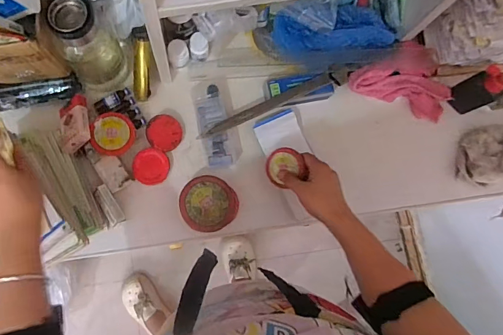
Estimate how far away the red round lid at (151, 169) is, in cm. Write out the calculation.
Edge pixels: (151, 147), (151, 186)
Actual span ≈ 6.6 cm
Apparent span = 186 - 147 = 39 px
Focal length ≈ 390 px
Distance = focal length × actual span / apparent span = 390 × 6.6 / 39 = 66.0 cm
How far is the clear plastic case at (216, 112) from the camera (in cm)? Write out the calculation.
Edge pixels: (204, 86), (231, 167)
Actual span ≈ 14.7 cm
Apparent span = √((231 - 204)² + (167 - 86)²) = 85 px
Distance = focal length × actual span / apparent span = 390 × 14.7 / 85 = 67.4 cm
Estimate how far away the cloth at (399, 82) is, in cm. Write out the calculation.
Edge pixels: (350, 74), (443, 112)
Actual span ≈ 17.5 cm
Apparent span = √((443 - 350)² + (112 - 74)²) = 100 px
Distance = focal length × actual span / apparent span = 390 × 17.5 / 100 = 68.2 cm
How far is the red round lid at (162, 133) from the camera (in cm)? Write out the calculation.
Edge pixels: (165, 113), (165, 153)
Actual span ≈ 6.8 cm
Apparent span = 153 - 113 = 40 px
Distance = focal length × actual span / apparent span = 390 × 6.8 / 40 = 66.3 cm
